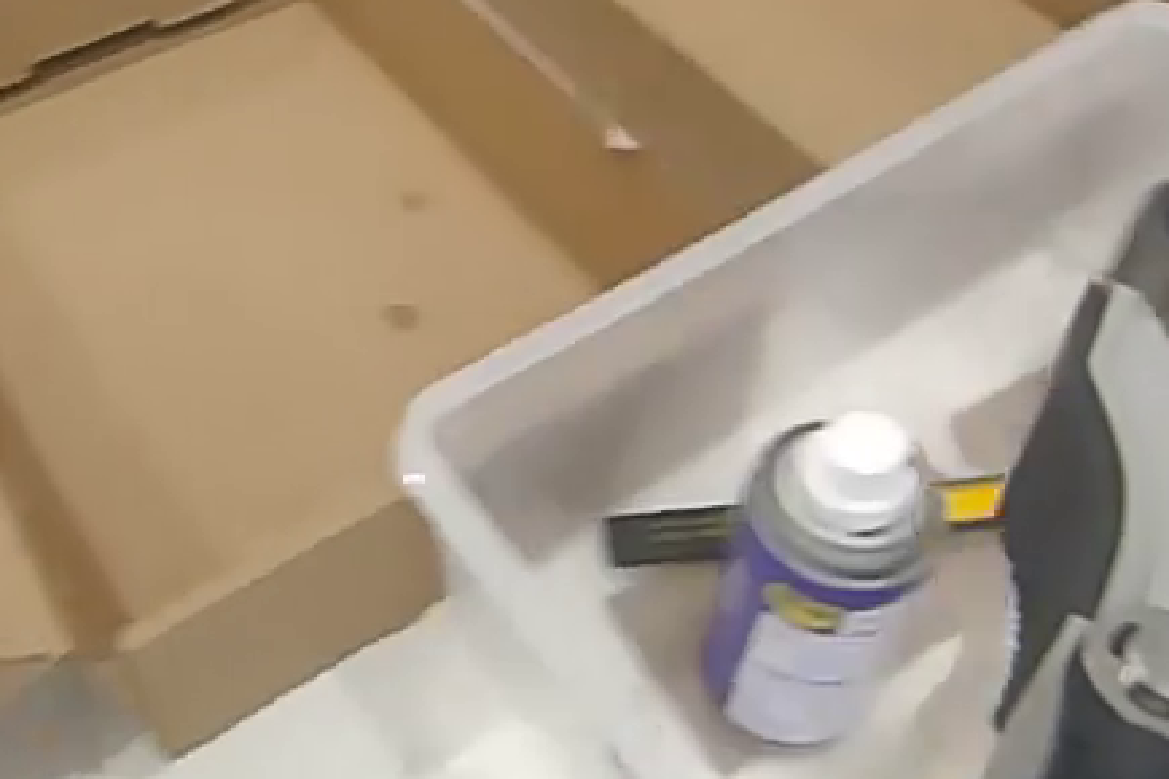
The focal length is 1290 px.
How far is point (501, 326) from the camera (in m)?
0.45
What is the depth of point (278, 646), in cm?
33.7
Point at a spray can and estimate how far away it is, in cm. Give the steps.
Position in the image: (823, 570)
Endpoints: (726, 559), (918, 599)
Size in pixels = √((918 − 726)² + (599 − 559)²) = 196 px
Real size ≈ 4.2 cm
Depth = focal length × real size / size in pixels = 1290 × 4.2 / 196 = 27.6 cm
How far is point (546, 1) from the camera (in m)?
0.51
